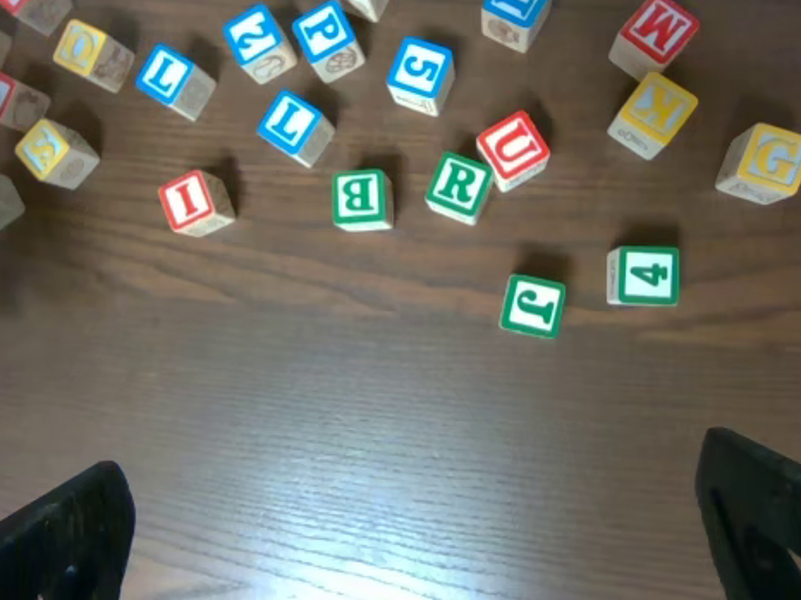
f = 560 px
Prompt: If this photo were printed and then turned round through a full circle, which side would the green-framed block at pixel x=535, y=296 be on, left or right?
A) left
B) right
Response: B) right

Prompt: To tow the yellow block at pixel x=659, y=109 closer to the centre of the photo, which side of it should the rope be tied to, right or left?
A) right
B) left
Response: B) left

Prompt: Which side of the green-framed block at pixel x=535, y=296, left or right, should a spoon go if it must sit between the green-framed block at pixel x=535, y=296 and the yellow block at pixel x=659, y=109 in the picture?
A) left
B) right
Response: B) right

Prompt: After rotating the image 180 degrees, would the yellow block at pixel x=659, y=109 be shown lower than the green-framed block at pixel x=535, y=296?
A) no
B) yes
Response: B) yes

